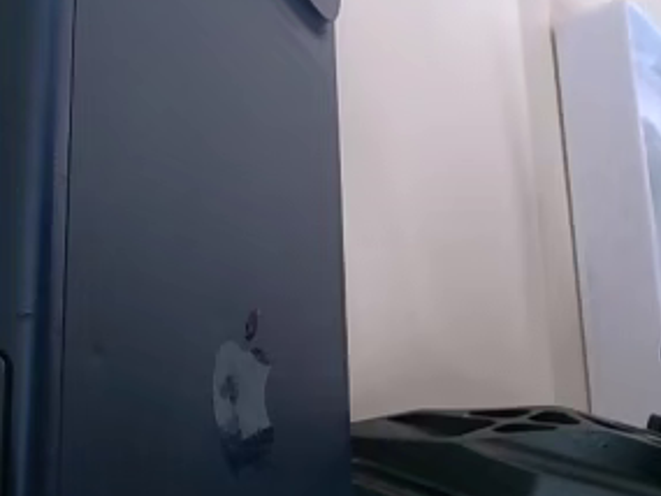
Question: Tell which is farther away: the spot at (451,432) or the navy phone seen at (172,309).
Answer: The spot at (451,432), I'd say.

Question: does the spot at (569,383) sit closer to the lens than the spot at (407,214) does
Return a boolean.
Answer: False

Question: Need the camera-distance difference: the spot at (576,219) minus the spot at (161,439).
Answer: Roughly 188 millimetres.

Question: Compute the depth of the spot at (66,209) in camera coordinates.
Answer: Around 84 millimetres.

Question: How far from the navy phone seen at (172,309) is the spot at (407,214)?
Answer: 106 millimetres

Question: In this picture, how far from the camera is the spot at (135,219)?
Answer: Around 95 millimetres.

Question: Estimate the true distance between the spot at (569,383) and the spot at (576,219).
Answer: 51 millimetres

